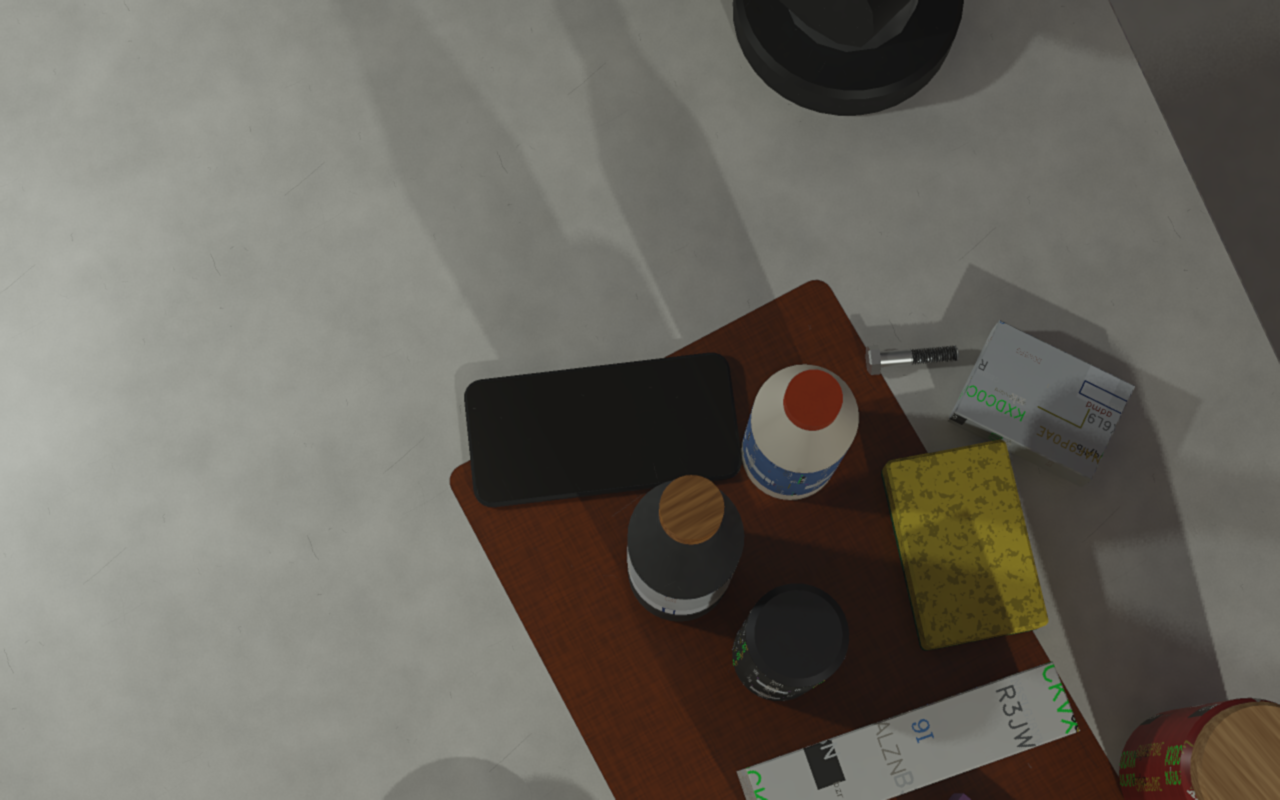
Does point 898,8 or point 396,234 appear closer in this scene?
point 898,8

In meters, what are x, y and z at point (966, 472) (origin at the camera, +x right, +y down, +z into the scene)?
(0.189, 0.042, 1.047)

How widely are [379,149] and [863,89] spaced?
29.9 centimetres

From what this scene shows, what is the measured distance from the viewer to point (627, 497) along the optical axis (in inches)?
42.11

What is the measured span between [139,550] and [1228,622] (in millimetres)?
640

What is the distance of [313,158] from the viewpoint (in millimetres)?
1115

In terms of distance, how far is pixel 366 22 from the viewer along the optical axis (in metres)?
1.135

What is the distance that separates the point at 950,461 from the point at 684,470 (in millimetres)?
155

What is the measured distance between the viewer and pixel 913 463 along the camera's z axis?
104.8 cm

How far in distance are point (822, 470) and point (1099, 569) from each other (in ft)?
0.645

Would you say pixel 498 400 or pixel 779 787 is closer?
pixel 779 787

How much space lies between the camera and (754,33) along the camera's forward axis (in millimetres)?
1097

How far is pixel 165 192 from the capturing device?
43.70 inches

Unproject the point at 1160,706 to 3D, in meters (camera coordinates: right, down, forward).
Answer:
(0.301, 0.177, 1.044)

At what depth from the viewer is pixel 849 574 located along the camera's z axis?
106.0 cm

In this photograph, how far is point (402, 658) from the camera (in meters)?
1.048

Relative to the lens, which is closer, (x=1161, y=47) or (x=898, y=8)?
(x=898, y=8)
